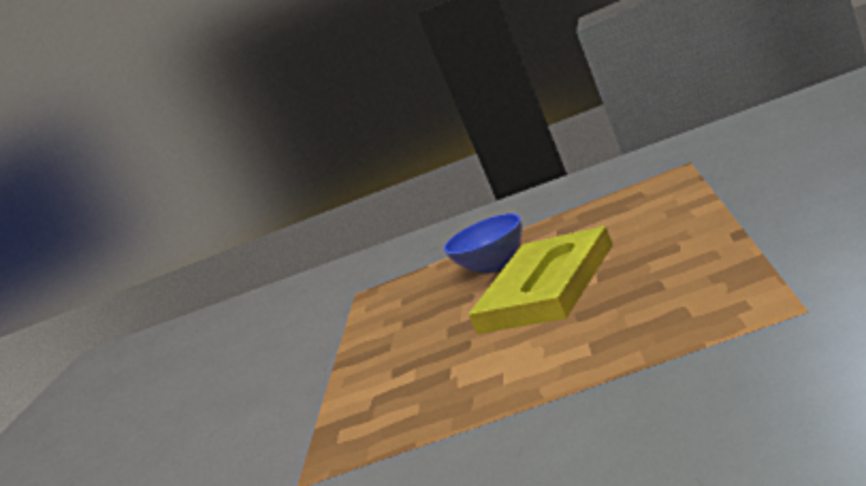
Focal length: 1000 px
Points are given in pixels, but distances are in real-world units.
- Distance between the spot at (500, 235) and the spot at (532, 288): 157 mm
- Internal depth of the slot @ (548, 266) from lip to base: 10 mm
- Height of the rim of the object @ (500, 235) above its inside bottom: 33 mm
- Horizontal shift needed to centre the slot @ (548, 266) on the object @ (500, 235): 127 mm
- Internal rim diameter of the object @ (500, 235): 78 mm
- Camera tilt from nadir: 74 deg
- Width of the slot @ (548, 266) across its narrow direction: 29 mm
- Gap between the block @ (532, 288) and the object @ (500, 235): 9 mm
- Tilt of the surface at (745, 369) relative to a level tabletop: 0 deg
